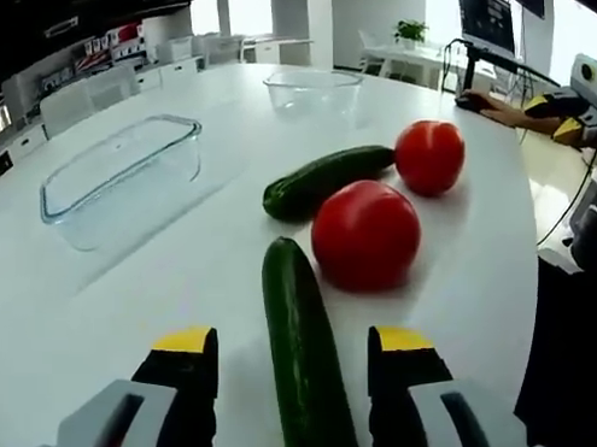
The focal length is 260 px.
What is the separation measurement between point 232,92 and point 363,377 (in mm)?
631

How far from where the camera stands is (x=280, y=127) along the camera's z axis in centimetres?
36.4

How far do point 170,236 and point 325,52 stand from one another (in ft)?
14.808

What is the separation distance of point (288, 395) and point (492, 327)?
0.464 ft

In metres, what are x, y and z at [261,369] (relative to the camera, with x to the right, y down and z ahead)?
(-0.020, 0.083, 0.126)

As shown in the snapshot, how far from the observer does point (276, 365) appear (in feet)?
0.351

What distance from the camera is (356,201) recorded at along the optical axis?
0.143 m

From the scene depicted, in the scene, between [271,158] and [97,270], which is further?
[271,158]

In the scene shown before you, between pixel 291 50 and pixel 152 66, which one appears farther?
pixel 291 50

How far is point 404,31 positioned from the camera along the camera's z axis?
1939 millimetres

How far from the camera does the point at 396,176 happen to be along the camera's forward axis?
25.8cm

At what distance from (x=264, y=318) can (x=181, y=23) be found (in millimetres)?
6839

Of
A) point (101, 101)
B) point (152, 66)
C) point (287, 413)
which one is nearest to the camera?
point (287, 413)

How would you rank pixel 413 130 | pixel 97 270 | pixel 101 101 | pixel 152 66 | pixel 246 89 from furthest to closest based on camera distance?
pixel 152 66 → pixel 101 101 → pixel 246 89 → pixel 413 130 → pixel 97 270

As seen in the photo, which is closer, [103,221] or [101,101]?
[103,221]

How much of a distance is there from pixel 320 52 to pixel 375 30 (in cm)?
115.2

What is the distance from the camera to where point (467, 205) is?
220 millimetres

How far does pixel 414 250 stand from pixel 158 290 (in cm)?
17.6

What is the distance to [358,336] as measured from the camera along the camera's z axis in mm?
139

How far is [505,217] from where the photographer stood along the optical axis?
203 millimetres

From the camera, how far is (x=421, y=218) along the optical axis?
8.28 inches

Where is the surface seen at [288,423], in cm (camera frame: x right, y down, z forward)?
(-0.3, 8.6, 8.4)

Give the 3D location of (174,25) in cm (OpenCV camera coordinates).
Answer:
(-295.8, -465.4, 417.2)
